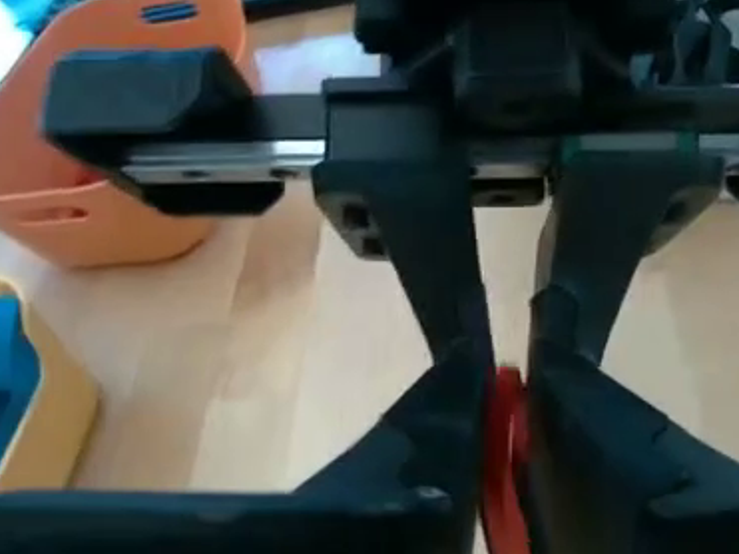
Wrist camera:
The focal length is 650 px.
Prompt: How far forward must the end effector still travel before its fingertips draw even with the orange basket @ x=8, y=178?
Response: 29.8 cm

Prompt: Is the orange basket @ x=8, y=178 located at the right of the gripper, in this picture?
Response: no

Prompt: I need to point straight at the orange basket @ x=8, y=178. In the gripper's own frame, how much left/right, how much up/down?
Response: left: 28.9 cm and down: 3.8 cm

